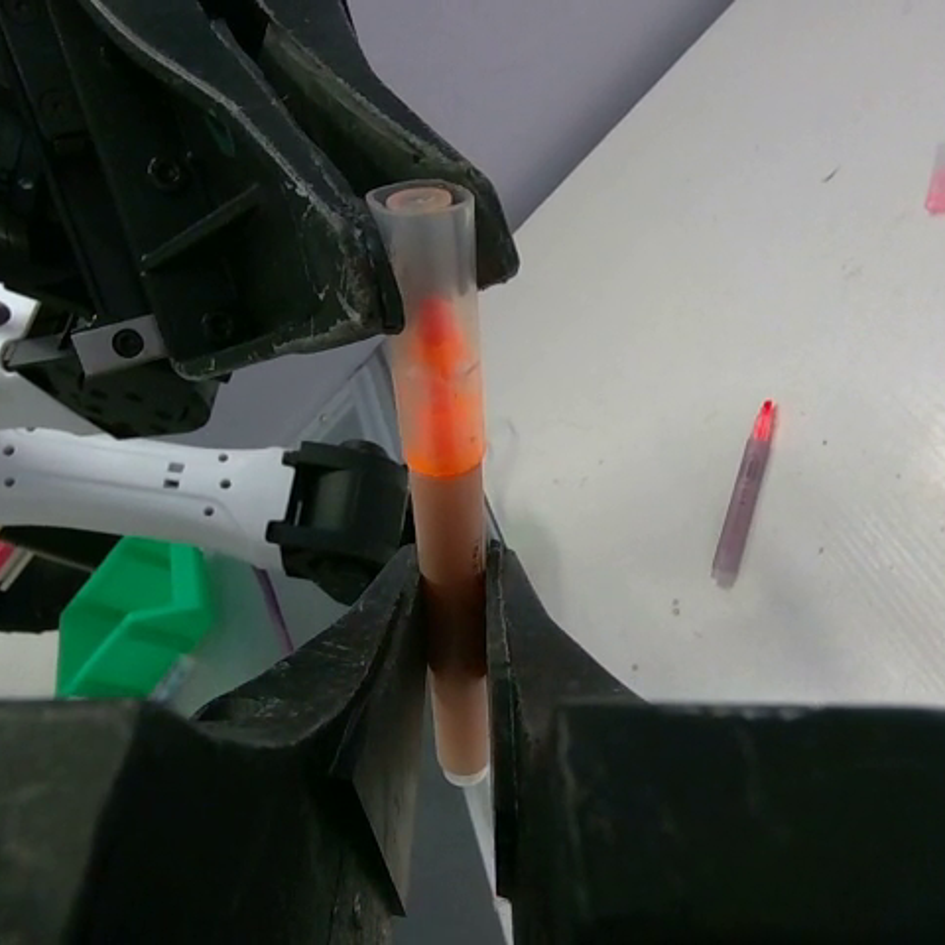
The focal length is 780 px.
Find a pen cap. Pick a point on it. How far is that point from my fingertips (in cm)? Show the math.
Where the fingertips would meet: at (458, 564), depth ≈ 14.9 cm
Pen cap: at (424, 217), depth ≈ 9.0 cm
Forward = object depth - fingertip depth = 9.0 - 14.9 = -5.9 cm
Right of the fingertips ≈ -0.2 cm
Down from the fingertips ≈ -4.8 cm
Total distance = sqrt(forward^2 + right^2 + down^2) = sqrt((-5.9)^2 + (-0.2)^2 + (-4.8)^2) = 7.6 cm
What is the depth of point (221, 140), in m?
0.129
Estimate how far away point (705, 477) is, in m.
0.449
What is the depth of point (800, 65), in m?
0.526
